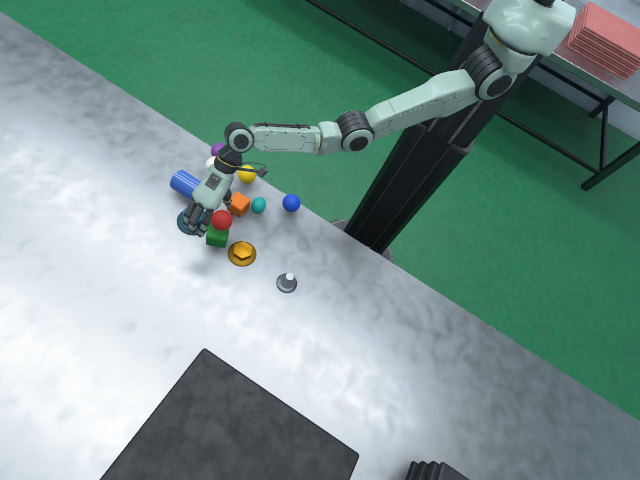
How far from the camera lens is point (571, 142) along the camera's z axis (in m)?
3.908

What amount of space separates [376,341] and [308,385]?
0.270m

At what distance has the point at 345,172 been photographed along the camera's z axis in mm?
2743

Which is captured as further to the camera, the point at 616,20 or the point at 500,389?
the point at 616,20

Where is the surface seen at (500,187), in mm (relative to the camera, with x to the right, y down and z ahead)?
(1592, -463, 3163)

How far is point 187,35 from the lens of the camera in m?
3.081

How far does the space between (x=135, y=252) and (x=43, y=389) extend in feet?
1.364

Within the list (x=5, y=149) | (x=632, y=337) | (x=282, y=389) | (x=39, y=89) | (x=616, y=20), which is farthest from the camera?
(x=616, y=20)

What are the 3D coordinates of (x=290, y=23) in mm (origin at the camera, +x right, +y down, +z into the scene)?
(-298, -2186, 3620)

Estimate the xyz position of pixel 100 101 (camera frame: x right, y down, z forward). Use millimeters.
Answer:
(-844, -532, 1378)

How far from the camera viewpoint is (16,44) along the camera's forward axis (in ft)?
4.632

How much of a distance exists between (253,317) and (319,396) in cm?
30.3

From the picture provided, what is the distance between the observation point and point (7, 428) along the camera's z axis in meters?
0.821

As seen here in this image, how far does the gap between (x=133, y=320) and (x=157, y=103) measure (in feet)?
6.876

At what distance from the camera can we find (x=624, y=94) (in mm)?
2809

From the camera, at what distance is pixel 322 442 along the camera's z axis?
0.884 meters

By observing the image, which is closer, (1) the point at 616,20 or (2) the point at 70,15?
(2) the point at 70,15

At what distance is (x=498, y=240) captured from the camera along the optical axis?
2810 mm

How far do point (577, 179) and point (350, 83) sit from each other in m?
2.440

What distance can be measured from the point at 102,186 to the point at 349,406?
106.0 centimetres

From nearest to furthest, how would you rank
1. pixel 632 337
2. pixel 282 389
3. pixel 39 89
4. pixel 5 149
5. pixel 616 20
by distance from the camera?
pixel 282 389 → pixel 5 149 → pixel 39 89 → pixel 632 337 → pixel 616 20

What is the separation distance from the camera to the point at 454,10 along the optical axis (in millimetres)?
4376

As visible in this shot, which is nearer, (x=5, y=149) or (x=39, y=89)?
(x=5, y=149)
